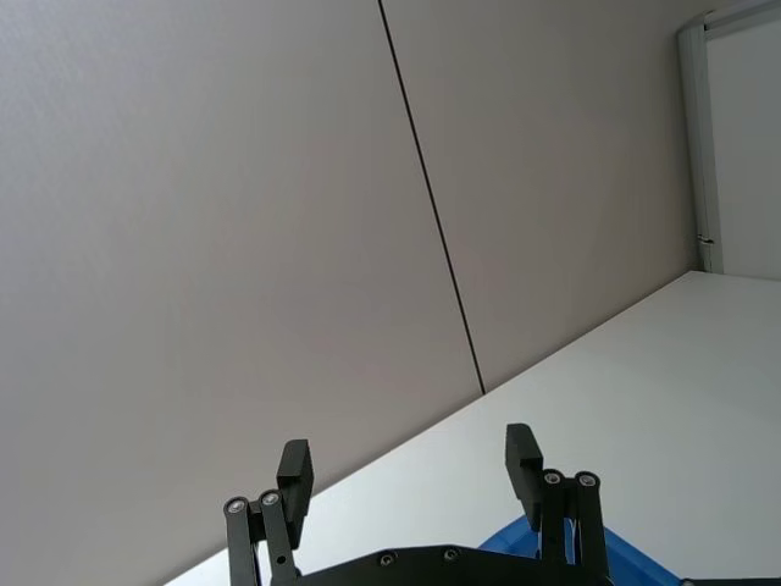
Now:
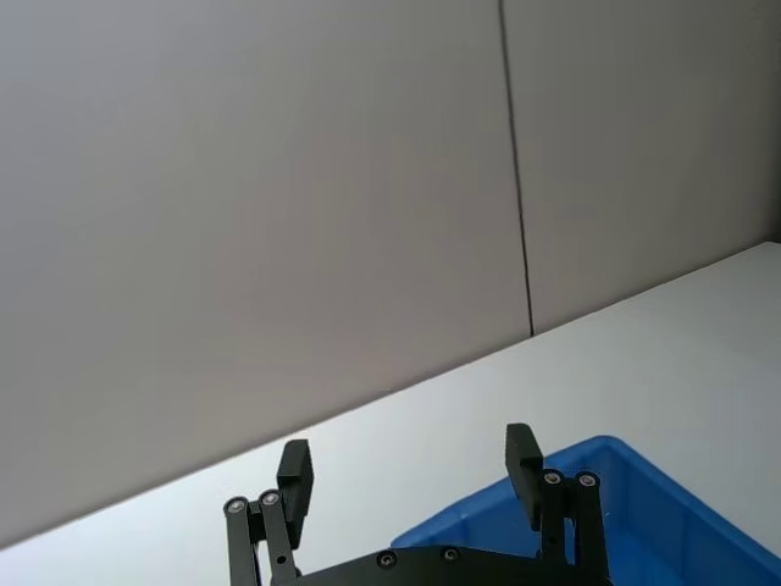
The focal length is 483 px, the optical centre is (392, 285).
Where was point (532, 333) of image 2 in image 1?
[484, 391]
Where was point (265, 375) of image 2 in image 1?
[211, 475]
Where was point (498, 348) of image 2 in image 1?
[451, 409]
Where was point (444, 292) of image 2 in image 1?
[389, 361]
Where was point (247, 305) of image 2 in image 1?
[184, 404]
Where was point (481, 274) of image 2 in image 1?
[423, 338]
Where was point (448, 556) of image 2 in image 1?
on the gripper
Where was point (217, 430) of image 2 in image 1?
[163, 543]
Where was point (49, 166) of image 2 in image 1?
out of view
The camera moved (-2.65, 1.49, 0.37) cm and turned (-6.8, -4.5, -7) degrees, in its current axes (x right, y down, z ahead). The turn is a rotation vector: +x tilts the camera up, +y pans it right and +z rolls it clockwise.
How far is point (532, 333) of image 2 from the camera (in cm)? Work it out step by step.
Same point in image 1: (484, 391)
Lens distortion: small
Corrected for the turn = (484, 391) rotated by (6.8, 4.5, 7) degrees = (511, 346)
Parallax in x = 511 - 532 = -21 px
Pixels from centre = 511 - 392 = 119 px
Depth = (focal length * move right - pixels from centre * move ahead) / parallax = (483 * (-2.65) - 119 * 0.37) / (-21) = (-1279.95 - 44.03) / (-21) = -1323.98 / (-21) = 63.0 cm
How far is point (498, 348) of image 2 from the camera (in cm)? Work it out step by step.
Same point in image 1: (451, 409)
Lens distortion: small
Corrected for the turn = (451, 409) rotated by (6.8, 4.5, 7) degrees = (476, 359)
Parallax in x = 476 - 498 = -22 px
Pixels from centre = 476 - 392 = 84 px
Depth = (focal length * move right - pixels from centre * move ahead) / parallax = (483 * (-2.65) - 84 * 0.37) / (-22) = (-1279.95 - 31.08) / (-22) = -1311.03 / (-22) = 59.6 cm
